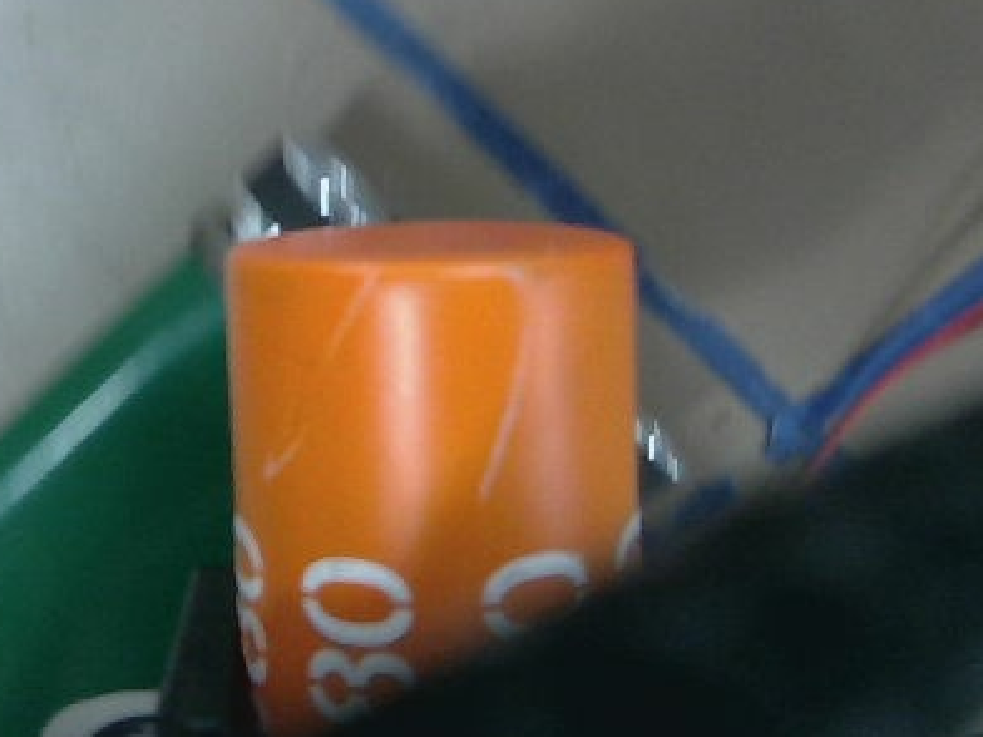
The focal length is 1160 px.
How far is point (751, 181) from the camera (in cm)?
28.0
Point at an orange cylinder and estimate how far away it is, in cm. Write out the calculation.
Location: (432, 374)
Endpoints: (236, 487), (635, 474)
Size in pixels = sqrt((635 - 236)^2 + (487 - 474)^2) = 399 px
Physical size ≈ 4.3 cm
Distance from the camera = focal length * physical size / size in pixels = 1160 * 4.3 / 399 = 12.5 cm
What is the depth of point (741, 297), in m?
0.289
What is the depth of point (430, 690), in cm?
12.1
